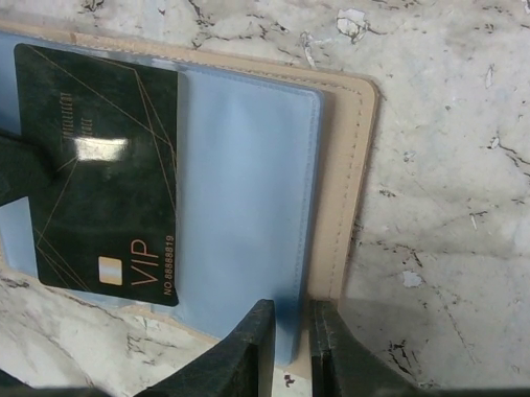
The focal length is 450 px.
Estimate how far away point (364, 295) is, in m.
0.146
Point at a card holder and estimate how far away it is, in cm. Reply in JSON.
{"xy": [247, 115], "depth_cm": 13.2}
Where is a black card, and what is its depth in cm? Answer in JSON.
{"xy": [99, 103], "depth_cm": 14.0}
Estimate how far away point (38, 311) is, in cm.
22.1
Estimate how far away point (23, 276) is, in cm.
21.5
